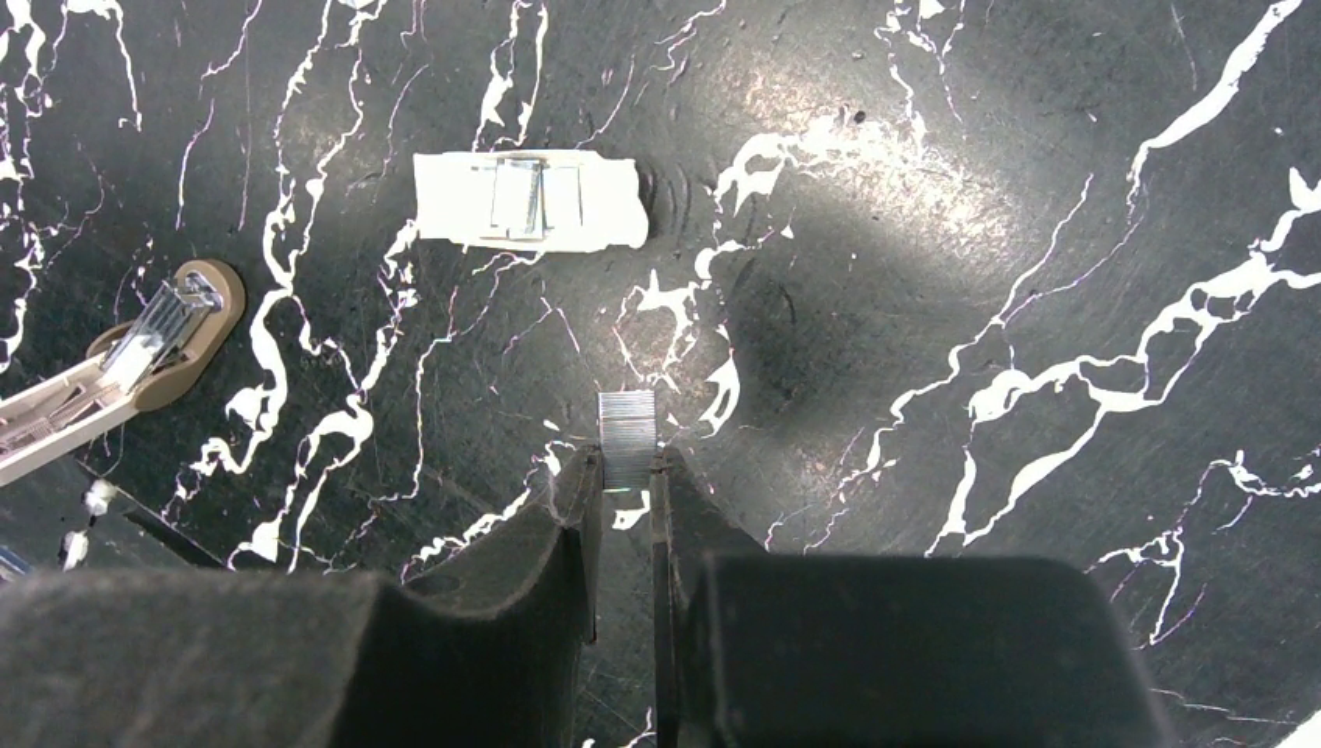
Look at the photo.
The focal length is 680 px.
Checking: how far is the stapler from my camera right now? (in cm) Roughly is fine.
About 26cm.
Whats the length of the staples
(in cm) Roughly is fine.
Looks like 2cm.
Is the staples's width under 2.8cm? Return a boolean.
True
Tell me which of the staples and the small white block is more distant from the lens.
The more distant is the small white block.
